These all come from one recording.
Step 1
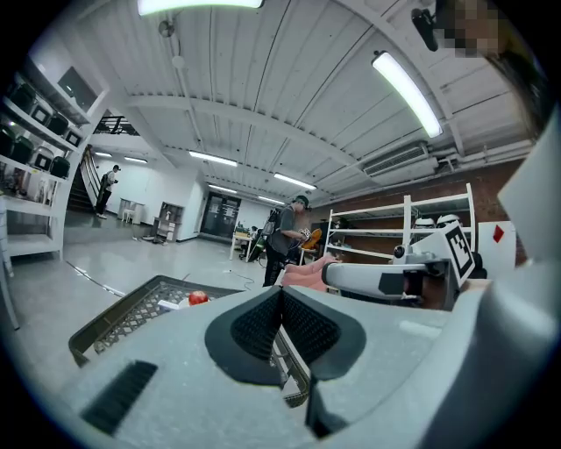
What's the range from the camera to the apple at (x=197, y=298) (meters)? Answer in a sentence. Judging by eye, the apple at (x=197, y=298) is 0.45 meters from the camera.
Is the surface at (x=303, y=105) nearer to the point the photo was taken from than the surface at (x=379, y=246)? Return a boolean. true
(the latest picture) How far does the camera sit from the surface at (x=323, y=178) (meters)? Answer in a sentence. The surface at (x=323, y=178) sits 3.81 meters from the camera.
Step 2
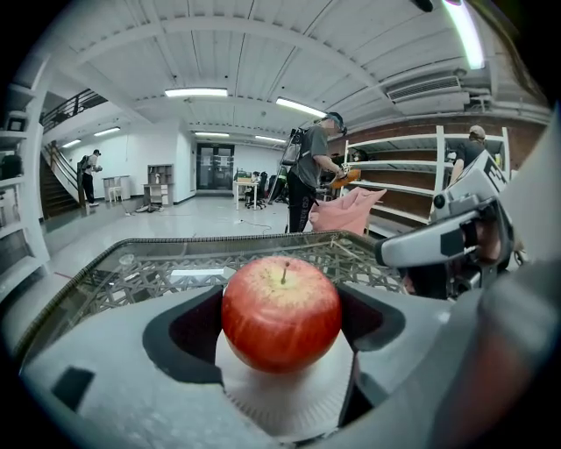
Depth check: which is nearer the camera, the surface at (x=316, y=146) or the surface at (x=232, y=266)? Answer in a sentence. In the comparison between the surface at (x=316, y=146) and the surface at (x=232, y=266), the closer to the camera is the surface at (x=232, y=266).
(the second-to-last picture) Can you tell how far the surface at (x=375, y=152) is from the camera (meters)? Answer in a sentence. The surface at (x=375, y=152) is at a depth of 2.12 meters.
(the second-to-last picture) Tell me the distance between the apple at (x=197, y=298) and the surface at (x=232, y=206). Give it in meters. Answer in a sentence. From the apple at (x=197, y=298) to the surface at (x=232, y=206) it is 5.77 meters.
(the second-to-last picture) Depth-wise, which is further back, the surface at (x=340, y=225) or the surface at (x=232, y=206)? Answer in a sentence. Between the surface at (x=232, y=206) and the surface at (x=340, y=225), the one that lies farther from the camera is the surface at (x=232, y=206).
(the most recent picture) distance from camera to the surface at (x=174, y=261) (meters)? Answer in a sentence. Relative to the camera, the surface at (x=174, y=261) sits at a depth of 0.21 meters.
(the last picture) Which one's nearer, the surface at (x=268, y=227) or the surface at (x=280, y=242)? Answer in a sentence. For the surface at (x=268, y=227) versus the surface at (x=280, y=242), closer to the camera is the surface at (x=280, y=242).
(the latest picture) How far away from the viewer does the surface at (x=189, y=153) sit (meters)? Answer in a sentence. The depth of the surface at (x=189, y=153) is 4.45 meters.
